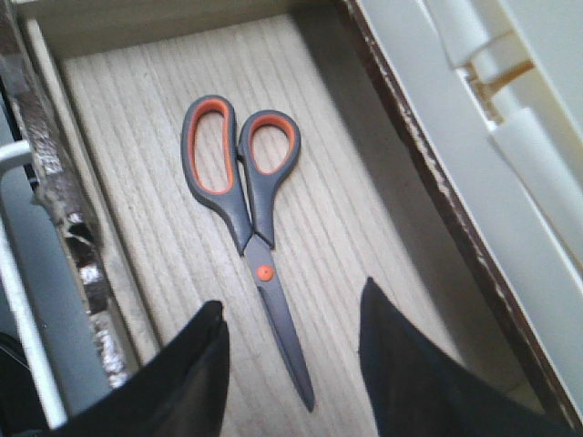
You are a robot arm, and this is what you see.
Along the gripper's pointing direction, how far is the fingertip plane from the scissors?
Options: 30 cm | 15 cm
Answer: 15 cm
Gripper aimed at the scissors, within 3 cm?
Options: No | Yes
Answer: No
